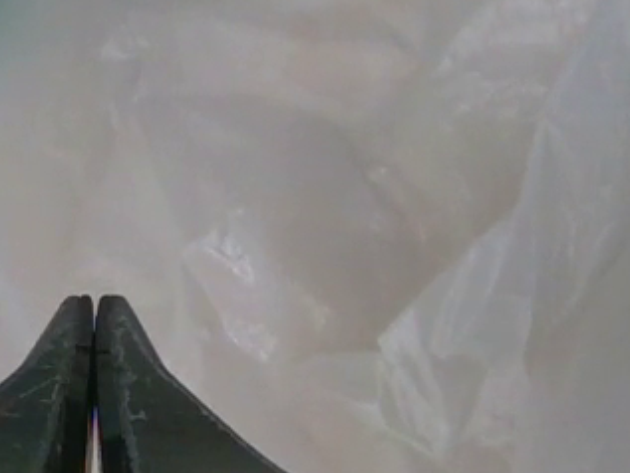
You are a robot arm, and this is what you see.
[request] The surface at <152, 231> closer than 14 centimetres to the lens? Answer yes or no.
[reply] no
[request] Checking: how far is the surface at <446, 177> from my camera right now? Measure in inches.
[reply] roughly 8.9 inches
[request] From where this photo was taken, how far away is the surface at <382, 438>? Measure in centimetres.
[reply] roughly 24.1 centimetres
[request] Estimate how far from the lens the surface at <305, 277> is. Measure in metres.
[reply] roughly 0.254 metres
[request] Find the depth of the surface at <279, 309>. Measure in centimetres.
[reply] roughly 26.0 centimetres
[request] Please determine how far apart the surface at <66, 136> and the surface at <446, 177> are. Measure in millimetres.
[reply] roughly 158 millimetres
